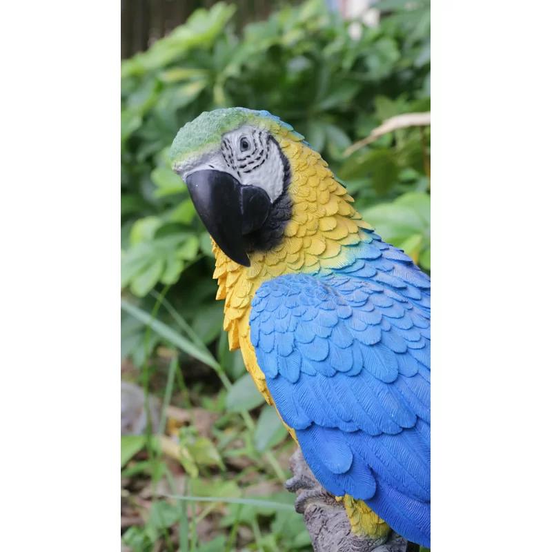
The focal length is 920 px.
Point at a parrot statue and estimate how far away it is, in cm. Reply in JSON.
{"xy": [319, 314], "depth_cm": 52.0}
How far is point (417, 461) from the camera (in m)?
0.494
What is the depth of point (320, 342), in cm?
51.5
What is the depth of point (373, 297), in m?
0.528
